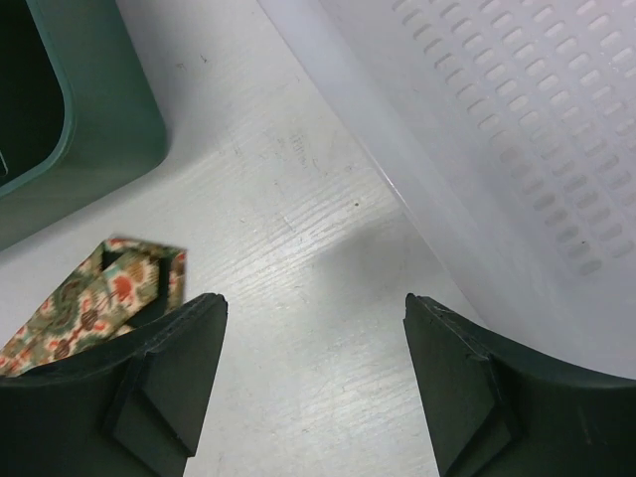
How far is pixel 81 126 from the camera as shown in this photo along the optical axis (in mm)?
161

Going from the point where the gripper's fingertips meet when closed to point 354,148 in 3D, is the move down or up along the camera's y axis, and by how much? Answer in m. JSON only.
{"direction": "up", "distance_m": 0.068}

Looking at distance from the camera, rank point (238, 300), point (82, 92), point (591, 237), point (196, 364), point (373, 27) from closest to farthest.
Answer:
point (196, 364)
point (82, 92)
point (591, 237)
point (373, 27)
point (238, 300)

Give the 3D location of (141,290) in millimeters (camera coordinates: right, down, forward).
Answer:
(-115, 35, 256)

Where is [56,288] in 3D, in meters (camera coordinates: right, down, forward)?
(-0.183, 0.036, 0.273)

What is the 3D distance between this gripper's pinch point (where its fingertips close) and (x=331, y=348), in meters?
0.092

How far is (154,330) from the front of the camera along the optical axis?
99 mm

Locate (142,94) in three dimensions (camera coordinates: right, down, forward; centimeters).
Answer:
(-10.2, -8.4, 22.8)

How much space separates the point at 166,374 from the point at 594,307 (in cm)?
20.2

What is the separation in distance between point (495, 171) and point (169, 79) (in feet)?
0.653

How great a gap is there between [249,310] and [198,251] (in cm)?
4.9

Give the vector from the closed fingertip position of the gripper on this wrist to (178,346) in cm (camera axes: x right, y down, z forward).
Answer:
(-3.2, 0.9, -4.9)

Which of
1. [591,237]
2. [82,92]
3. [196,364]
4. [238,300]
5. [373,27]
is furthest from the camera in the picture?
[238,300]

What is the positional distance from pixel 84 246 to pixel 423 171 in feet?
0.742

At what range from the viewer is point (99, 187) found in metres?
0.222

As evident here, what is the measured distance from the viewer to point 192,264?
246 millimetres

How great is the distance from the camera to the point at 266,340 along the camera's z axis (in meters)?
0.237

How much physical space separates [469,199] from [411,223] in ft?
0.105

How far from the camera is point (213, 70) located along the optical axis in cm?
23.5

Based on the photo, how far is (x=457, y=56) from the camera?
7.93 inches

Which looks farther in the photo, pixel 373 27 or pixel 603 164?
pixel 373 27

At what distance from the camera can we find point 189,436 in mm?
109

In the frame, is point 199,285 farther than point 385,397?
Yes

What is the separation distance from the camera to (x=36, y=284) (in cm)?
27.6

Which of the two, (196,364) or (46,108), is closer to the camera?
(196,364)

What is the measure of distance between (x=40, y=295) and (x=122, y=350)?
246 millimetres

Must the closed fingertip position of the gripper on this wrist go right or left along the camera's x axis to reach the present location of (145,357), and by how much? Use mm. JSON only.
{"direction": "left", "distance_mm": 33}
